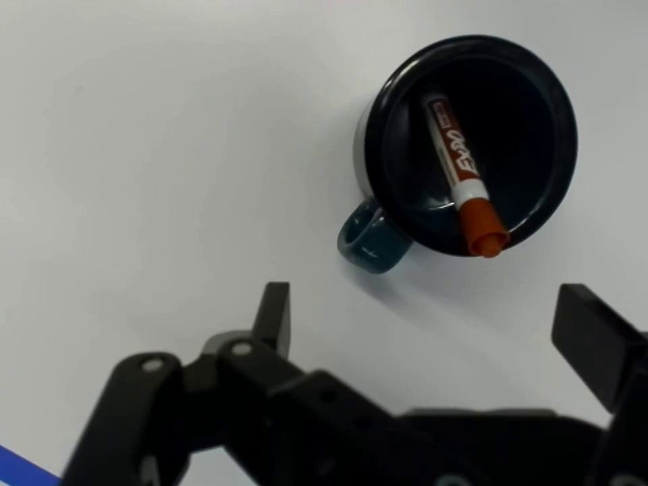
### Please tell me the depth of the surface at [15, 75] as seen from the camera. Use centimeters. Roughly is fine. Just the number.
30

### The surface at [357, 94] is how far from the camera? Use centimeters. Roughly is fine. Just the number.
32

### The surface at [580, 32] or the surface at [576, 293]: which one is nearer the camera?
surface at [576, 293]

### I need to know: is the surface at [593, 216] over 56 centimetres from the camera? (Y/N)
N

### what is distance of the surface at [416, 337] to the camera
Use centimeters. Roughly is fine. Just the number.
35

